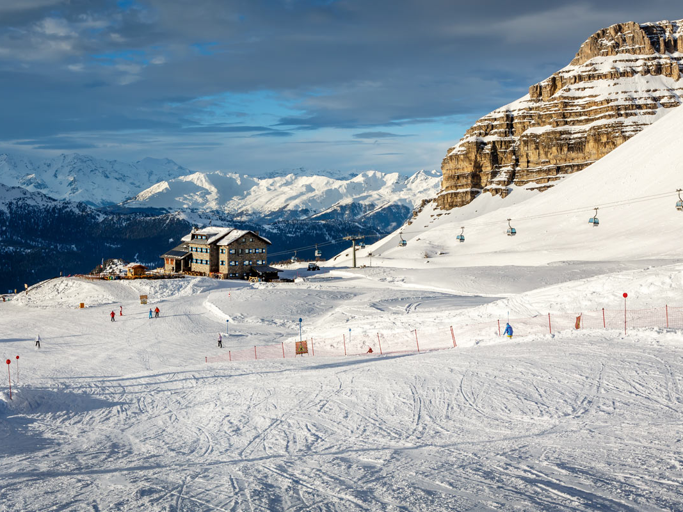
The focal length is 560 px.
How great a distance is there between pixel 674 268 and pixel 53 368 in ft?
132

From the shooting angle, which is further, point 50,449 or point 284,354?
point 284,354

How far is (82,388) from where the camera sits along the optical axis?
85.1 feet

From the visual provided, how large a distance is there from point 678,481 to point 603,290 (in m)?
25.4

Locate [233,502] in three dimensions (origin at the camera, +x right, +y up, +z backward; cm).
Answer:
(-221, -508, -1151)

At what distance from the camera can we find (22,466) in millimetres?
14949

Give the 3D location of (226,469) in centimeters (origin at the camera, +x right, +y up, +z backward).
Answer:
(-287, -533, -1395)

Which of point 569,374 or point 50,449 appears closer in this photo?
point 50,449

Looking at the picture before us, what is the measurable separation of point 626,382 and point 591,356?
3.84 metres

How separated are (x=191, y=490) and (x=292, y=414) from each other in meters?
6.86

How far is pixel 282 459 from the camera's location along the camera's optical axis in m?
14.5

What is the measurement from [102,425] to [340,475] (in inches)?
441

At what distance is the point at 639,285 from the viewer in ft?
110

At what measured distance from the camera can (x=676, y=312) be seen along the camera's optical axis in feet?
96.8

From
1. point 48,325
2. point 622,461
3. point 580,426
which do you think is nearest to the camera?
point 622,461

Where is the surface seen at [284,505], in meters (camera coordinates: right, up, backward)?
(-1.14, -4.99, -11.15)

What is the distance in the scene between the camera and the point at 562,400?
17.9 meters

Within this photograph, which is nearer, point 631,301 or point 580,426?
point 580,426

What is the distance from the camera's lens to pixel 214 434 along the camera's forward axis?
17.8 meters

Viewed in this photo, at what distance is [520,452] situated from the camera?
539 inches

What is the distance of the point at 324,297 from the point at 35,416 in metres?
39.7

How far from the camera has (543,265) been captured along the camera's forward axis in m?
70.5

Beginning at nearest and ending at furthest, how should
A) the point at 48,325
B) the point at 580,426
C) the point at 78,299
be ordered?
the point at 580,426 → the point at 48,325 → the point at 78,299
